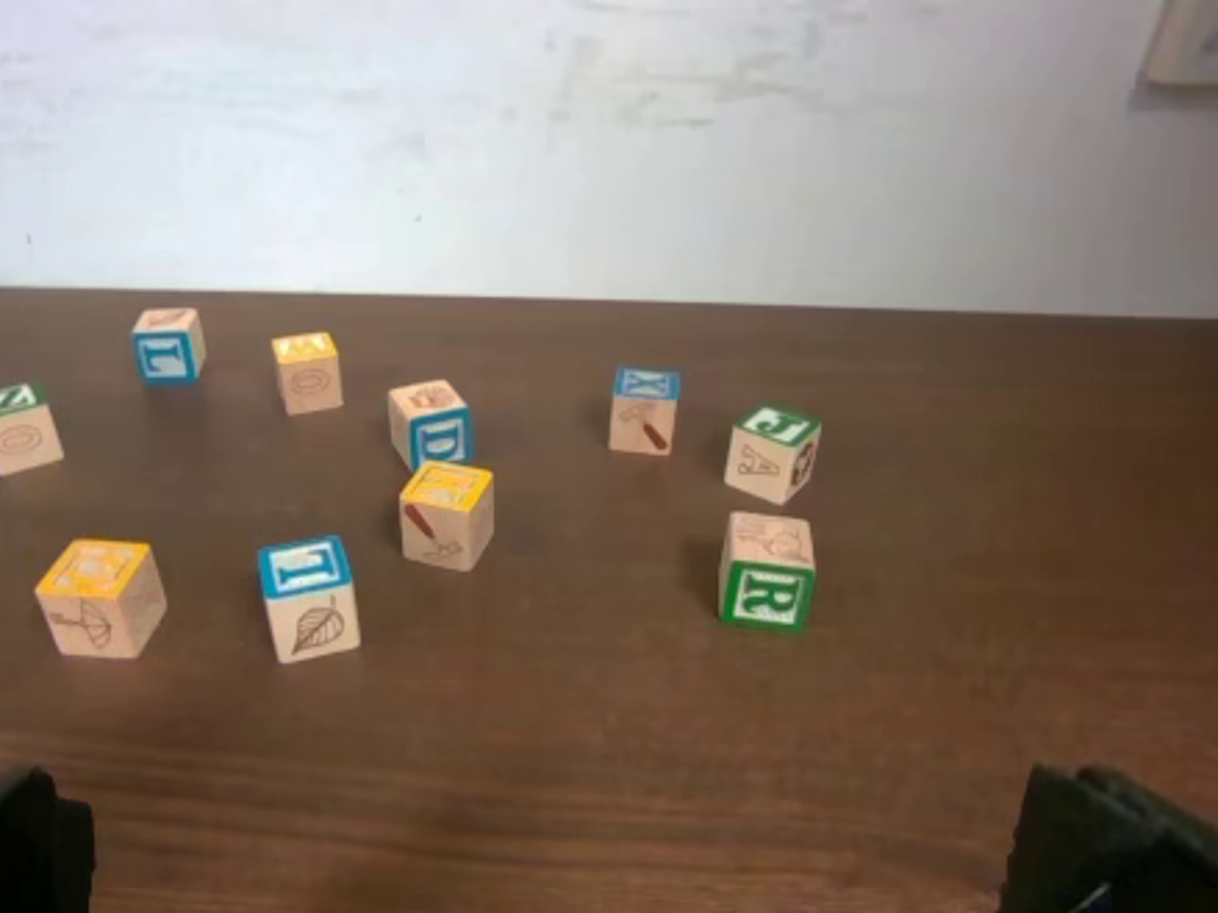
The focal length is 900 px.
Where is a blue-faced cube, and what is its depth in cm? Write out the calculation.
Pixel: (165, 334)
Opposite edges: (165, 308), (170, 380)
Span in pixels = √((170 − 165)² + (380 − 308)²) = 72 px
True span ≈ 4.0 cm
Depth = focal length × true span ÷ span in pixels = 900 × 4.0 ÷ 72 = 50.0 cm
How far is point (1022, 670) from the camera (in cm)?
32.0
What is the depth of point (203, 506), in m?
0.41
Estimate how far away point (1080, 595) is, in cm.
35.5
